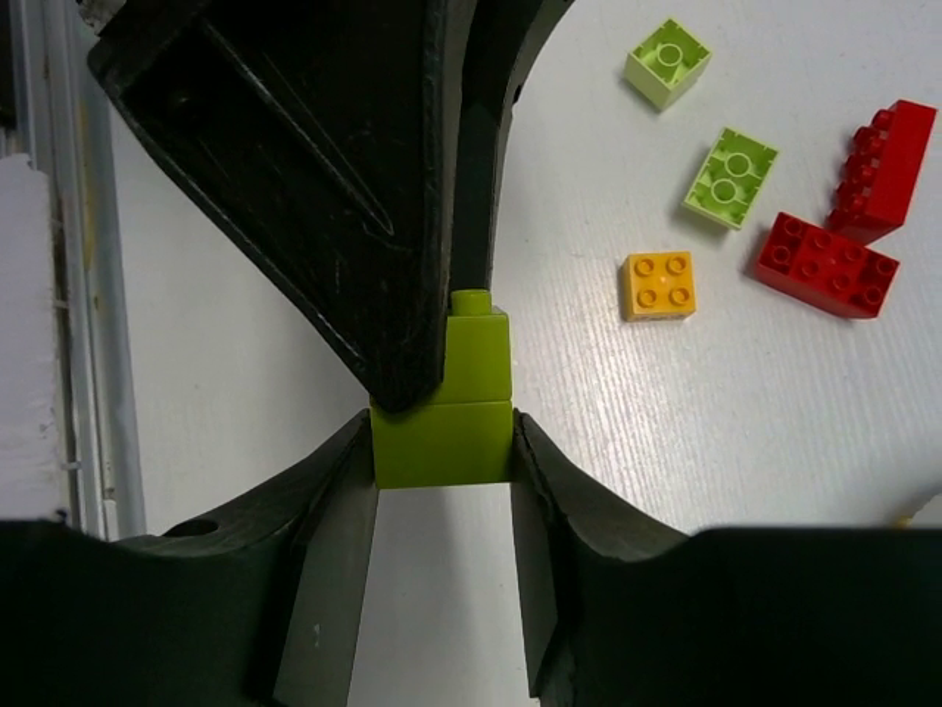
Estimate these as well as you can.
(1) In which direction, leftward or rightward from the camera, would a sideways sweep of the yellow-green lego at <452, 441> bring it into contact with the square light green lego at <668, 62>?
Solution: Rightward
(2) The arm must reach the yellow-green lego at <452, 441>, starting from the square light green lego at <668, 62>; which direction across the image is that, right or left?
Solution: Left
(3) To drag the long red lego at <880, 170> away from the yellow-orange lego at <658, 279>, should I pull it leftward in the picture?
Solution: No
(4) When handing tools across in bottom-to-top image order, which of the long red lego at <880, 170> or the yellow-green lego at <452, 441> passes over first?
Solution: The yellow-green lego
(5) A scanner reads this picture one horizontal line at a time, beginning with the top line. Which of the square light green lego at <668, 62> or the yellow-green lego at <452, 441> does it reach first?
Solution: The square light green lego
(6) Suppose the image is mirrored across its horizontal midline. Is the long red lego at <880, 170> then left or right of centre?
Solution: Right
